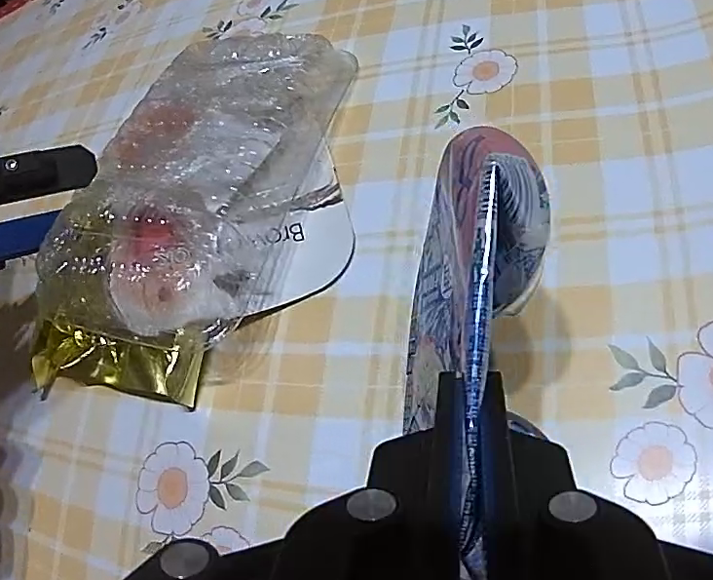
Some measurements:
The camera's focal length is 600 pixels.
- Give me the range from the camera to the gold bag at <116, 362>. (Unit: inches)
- About 10.1 in
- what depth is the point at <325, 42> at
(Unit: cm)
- About 31.7 cm
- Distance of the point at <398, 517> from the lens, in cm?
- About 7.4 cm
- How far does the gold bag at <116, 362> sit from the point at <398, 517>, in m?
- About 0.215 m
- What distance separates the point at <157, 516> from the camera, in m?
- About 0.225 m
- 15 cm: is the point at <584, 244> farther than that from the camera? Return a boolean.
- True
